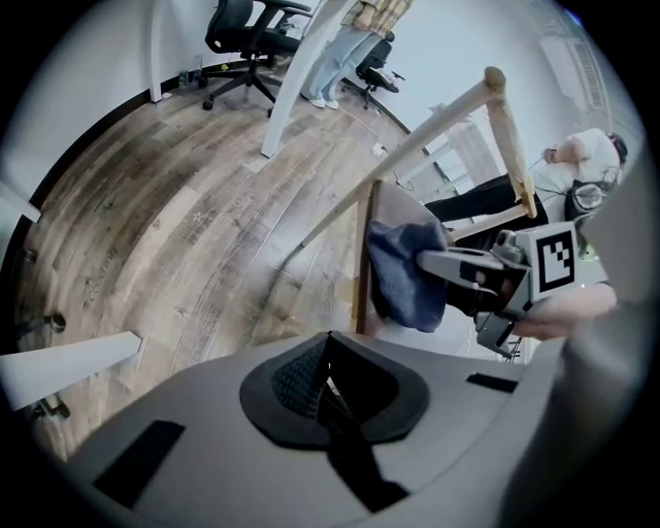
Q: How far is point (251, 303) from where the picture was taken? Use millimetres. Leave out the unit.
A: 470
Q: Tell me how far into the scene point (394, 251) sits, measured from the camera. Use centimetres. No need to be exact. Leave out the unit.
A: 19
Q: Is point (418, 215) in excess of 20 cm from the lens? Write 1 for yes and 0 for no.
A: 1
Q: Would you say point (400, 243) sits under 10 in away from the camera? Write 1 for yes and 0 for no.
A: 1
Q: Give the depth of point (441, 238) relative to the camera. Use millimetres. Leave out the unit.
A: 165
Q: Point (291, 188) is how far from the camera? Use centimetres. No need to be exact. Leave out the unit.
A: 66
